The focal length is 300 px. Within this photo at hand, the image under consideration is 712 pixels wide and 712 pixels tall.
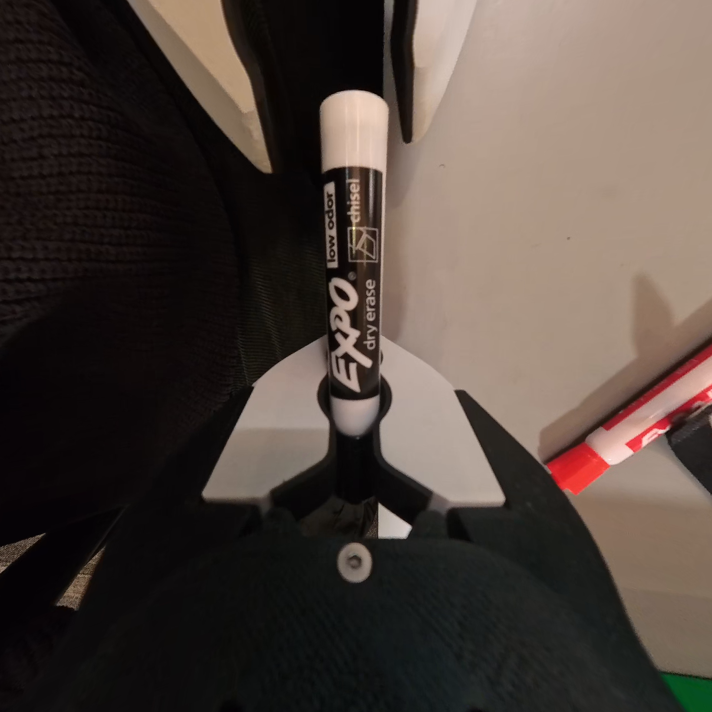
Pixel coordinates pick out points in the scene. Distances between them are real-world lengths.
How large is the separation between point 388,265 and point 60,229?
12.8cm

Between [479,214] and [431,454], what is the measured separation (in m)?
0.119

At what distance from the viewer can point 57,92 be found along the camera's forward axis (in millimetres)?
103

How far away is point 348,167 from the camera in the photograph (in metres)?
0.076

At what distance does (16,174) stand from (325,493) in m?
0.141

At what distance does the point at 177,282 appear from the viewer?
0.152 m

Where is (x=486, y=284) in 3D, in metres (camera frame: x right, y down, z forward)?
(0.065, -0.036, 0.149)

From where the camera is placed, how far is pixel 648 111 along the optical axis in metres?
0.124

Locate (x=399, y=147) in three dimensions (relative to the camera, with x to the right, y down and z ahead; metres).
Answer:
(0.020, -0.095, 0.135)

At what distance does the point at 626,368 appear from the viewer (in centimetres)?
15.4

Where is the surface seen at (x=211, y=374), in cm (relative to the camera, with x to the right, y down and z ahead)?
(-9.5, 1.2, 19.7)

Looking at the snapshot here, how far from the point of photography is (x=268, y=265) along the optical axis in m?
0.206

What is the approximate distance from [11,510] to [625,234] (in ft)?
0.994

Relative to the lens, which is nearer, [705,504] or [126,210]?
[126,210]

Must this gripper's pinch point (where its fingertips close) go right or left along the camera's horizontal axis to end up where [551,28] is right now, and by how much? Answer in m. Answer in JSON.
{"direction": "right", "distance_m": 0.078}

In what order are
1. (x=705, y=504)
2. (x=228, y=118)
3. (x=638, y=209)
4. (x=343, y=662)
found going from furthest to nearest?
(x=705, y=504) > (x=638, y=209) > (x=228, y=118) > (x=343, y=662)

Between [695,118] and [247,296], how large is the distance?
0.240 m

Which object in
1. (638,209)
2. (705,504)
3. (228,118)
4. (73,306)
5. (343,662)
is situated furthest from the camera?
(705,504)

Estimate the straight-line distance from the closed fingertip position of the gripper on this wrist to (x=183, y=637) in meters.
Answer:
0.116

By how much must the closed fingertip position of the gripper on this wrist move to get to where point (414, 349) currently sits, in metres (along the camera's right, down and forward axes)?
(0.032, 0.003, 0.016)

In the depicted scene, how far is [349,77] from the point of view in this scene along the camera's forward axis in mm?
134

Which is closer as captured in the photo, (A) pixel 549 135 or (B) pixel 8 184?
(B) pixel 8 184

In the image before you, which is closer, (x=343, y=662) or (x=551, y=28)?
(x=343, y=662)

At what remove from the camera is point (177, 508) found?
6.2 cm

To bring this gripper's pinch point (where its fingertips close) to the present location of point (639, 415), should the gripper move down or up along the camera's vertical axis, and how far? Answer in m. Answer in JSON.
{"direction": "down", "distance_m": 0.036}

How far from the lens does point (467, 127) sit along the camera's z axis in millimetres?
131

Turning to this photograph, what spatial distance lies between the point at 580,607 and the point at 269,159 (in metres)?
0.121
